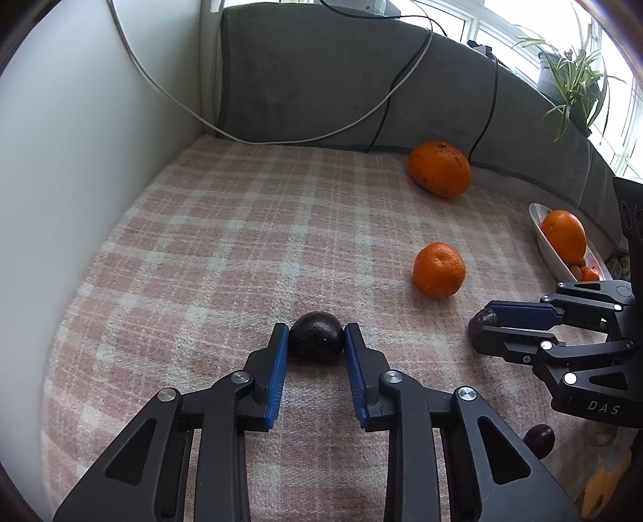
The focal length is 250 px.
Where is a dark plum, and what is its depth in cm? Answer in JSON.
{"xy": [317, 336], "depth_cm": 11.1}
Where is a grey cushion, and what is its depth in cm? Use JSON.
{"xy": [321, 80], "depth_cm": 24.0}
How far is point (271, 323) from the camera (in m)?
0.129
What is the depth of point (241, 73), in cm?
23.1
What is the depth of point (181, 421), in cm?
5.9
